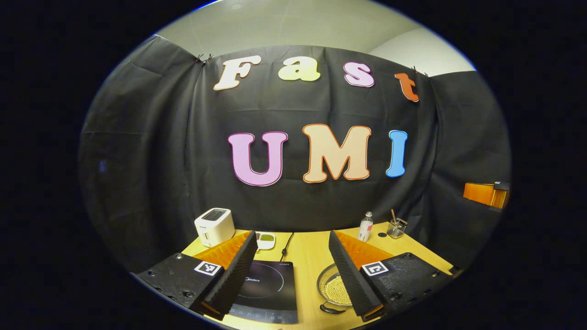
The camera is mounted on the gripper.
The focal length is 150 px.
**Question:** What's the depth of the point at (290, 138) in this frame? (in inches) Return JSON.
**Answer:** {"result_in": 26.7}

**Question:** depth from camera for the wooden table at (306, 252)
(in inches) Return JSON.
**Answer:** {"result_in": 21.6}

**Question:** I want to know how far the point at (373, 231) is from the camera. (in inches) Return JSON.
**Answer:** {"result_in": 27.2}

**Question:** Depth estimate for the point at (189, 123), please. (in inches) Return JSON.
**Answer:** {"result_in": 26.7}

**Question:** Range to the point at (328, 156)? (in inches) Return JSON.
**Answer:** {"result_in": 26.6}

